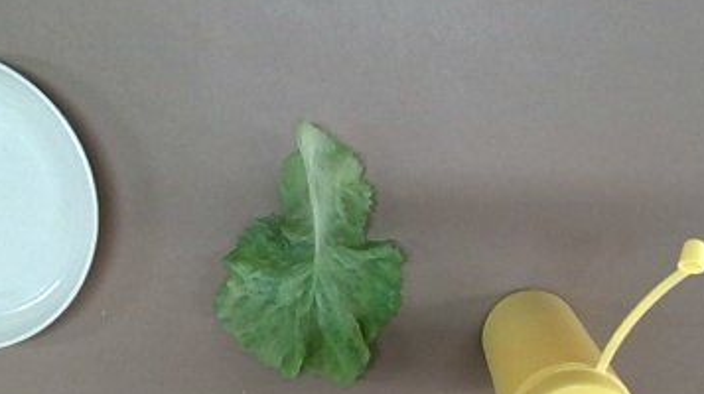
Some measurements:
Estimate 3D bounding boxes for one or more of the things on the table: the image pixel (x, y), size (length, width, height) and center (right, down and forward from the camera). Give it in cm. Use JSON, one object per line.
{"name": "green lettuce leaf", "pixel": [304, 288], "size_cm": [15.4, 11.2, 2.9], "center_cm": [-1.9, 4.7, 49.4]}

